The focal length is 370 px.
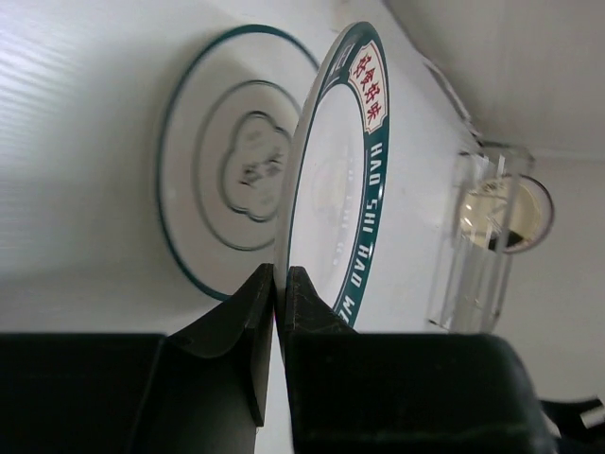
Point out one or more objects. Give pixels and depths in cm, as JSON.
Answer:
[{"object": "teal-rimmed plate", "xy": [232, 170], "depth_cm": 24.6}]

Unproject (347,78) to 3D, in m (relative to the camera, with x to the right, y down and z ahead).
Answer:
(0.028, -0.082, 0.200)

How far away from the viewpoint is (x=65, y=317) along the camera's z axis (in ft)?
0.58

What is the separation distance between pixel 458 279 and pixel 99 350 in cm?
102.5

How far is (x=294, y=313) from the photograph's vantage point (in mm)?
93

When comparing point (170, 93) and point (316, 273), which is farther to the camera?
point (316, 273)

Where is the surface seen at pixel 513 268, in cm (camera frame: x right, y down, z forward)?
(59.9, 10.3, 100.9)

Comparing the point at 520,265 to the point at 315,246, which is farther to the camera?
the point at 520,265

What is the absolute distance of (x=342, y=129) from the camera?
0.22 metres

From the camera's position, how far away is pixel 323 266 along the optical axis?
0.765 feet

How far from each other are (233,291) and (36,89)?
17.0 cm

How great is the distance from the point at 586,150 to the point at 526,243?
0.861 ft

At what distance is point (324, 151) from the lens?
8.41 inches

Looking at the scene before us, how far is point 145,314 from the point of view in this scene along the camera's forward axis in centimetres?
21.3

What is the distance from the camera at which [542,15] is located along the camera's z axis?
15.16 inches

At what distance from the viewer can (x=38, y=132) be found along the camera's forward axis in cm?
15.3

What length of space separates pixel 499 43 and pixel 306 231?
0.41 m

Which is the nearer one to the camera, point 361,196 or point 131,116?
point 131,116
